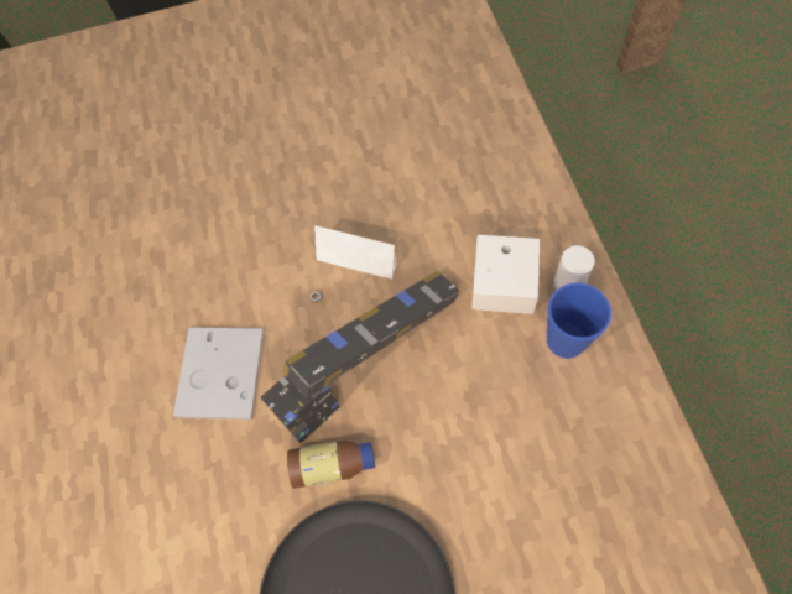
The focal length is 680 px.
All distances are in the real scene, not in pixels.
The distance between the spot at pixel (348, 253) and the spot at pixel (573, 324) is 303 millimeters.
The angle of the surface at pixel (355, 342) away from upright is 65 degrees.
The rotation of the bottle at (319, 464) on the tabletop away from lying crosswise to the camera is 9 degrees.
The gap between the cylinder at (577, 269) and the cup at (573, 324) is 27 millimeters.
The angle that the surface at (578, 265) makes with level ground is 0 degrees.
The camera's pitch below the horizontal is 65 degrees.
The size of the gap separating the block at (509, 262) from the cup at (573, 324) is 22 millimeters.
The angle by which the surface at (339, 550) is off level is 0 degrees.
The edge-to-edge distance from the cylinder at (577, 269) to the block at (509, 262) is 25 millimeters.
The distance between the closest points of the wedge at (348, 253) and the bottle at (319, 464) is 223 millimeters.
